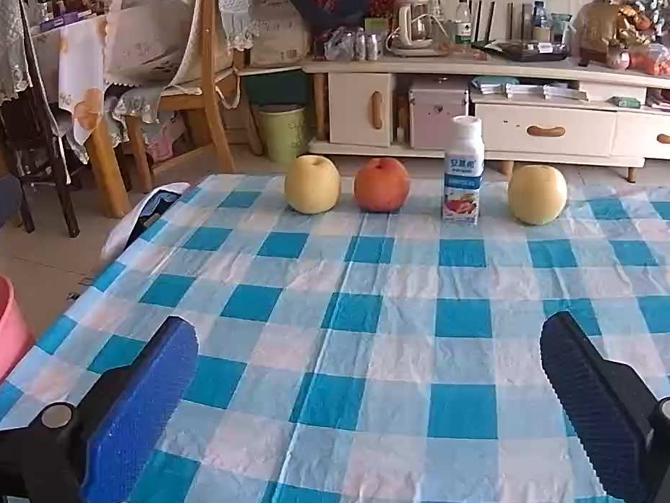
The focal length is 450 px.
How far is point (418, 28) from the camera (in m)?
1.598
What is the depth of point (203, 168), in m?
1.946
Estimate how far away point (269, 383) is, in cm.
36.1
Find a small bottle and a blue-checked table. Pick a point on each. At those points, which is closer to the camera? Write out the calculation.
Small bottle: pixel (464, 170), depth ≈ 55.0 cm
Blue-checked table: pixel (442, 370), depth ≈ 36.8 cm
Comparison: 36.8 < 55.0
Closer to the camera: blue-checked table
